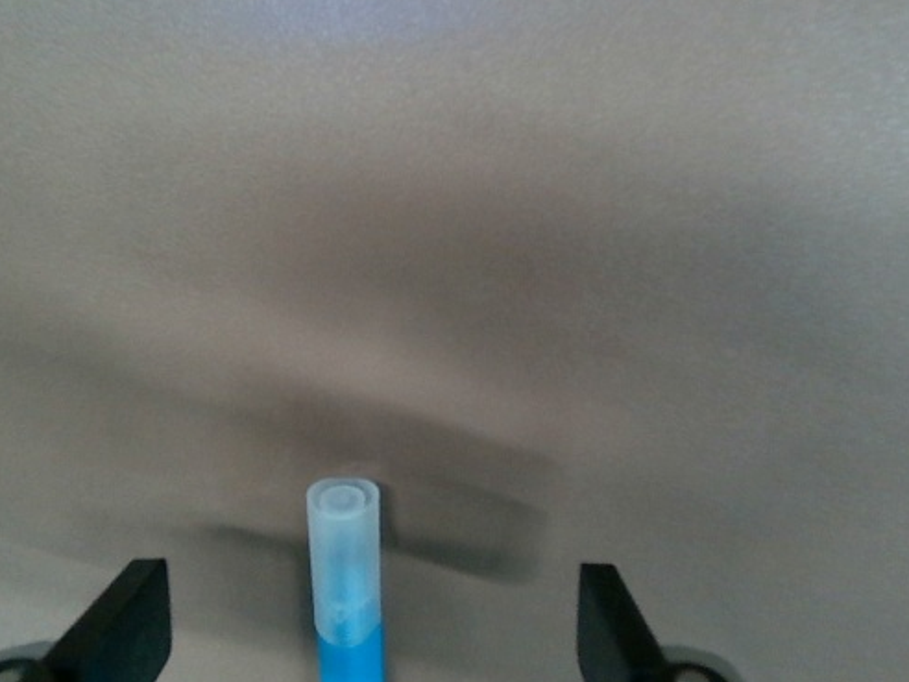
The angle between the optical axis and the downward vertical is 22 degrees.
